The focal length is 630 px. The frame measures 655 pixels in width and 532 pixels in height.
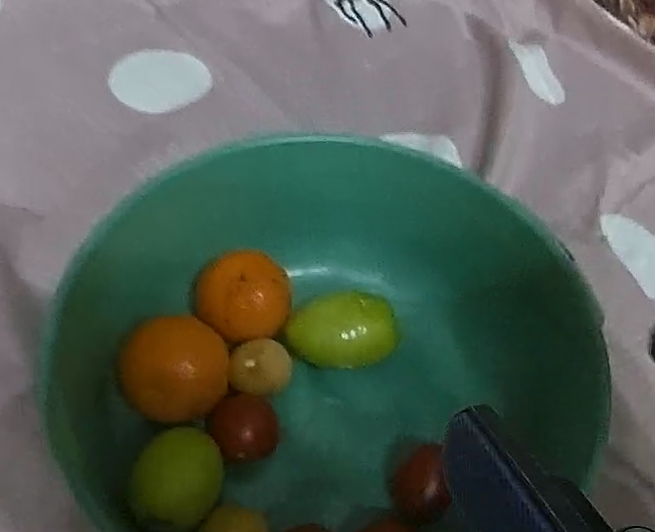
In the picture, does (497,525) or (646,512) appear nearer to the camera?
(497,525)

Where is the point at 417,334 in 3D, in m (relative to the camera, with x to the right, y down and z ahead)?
(0.045, 0.033, 0.304)

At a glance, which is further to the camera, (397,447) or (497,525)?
(397,447)

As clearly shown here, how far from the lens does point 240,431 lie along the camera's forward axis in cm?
24.1

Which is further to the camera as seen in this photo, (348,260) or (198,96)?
(198,96)

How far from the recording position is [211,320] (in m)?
0.272

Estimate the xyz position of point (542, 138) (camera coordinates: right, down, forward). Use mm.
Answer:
(165, -91, 445)

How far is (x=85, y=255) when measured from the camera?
0.716 ft

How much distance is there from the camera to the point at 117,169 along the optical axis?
34.2 cm

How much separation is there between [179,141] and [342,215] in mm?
126

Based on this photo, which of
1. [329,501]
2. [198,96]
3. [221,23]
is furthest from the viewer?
[221,23]

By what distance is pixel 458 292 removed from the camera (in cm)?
30.0

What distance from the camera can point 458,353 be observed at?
0.297 m

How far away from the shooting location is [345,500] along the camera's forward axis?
0.836ft

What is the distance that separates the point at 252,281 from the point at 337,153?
0.069 metres

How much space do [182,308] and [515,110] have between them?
29.3cm

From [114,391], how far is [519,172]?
0.963ft

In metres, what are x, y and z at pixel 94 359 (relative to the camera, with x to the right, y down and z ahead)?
(-0.088, 0.037, 0.227)

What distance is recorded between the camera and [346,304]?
276 mm

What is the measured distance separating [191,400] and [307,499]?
0.214 ft

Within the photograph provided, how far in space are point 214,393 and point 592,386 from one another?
15.1 cm

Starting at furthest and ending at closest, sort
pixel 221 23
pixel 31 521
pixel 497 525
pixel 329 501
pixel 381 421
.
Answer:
pixel 221 23
pixel 381 421
pixel 329 501
pixel 31 521
pixel 497 525

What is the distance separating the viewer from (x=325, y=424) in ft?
0.900
